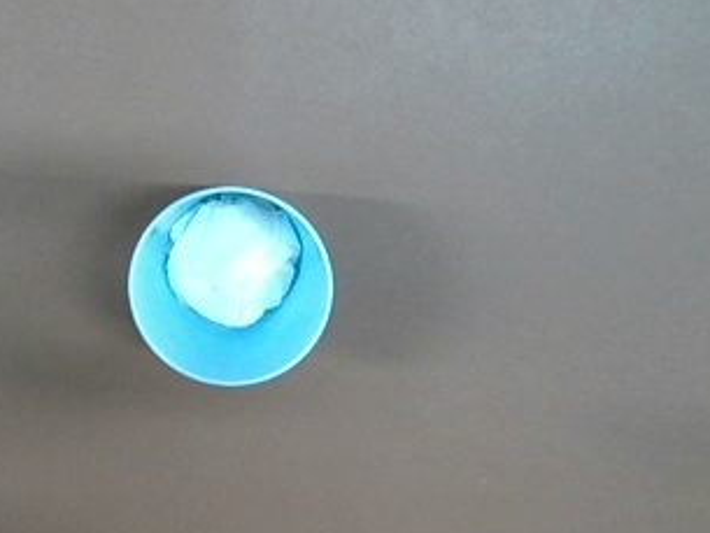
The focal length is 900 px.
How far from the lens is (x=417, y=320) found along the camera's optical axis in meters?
0.419

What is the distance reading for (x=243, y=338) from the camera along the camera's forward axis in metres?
0.383

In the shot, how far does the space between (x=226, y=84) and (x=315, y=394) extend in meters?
0.148

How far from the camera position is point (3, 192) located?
0.395m

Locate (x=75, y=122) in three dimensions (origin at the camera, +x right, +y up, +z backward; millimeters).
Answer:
(-124, 64, -390)

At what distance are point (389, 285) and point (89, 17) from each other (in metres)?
0.177

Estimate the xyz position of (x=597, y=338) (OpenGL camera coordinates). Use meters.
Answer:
(0.109, -0.033, -0.425)

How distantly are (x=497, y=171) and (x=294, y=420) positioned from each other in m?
0.147

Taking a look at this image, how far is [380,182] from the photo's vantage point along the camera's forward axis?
40.4 cm

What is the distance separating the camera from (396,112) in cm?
39.8

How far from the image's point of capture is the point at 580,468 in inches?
17.28

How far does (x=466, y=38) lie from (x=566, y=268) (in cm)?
11.1

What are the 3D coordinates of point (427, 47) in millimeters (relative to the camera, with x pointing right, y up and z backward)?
(30, 93, -393)

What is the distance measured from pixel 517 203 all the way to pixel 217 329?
14.3 centimetres

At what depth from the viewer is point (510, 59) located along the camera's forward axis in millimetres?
396

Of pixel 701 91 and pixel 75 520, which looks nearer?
pixel 701 91

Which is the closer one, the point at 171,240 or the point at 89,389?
the point at 171,240

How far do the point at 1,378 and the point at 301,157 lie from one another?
0.177m

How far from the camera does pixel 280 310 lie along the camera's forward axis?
38.6 cm

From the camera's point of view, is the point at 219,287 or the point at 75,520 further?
the point at 75,520

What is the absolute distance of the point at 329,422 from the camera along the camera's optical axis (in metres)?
0.427
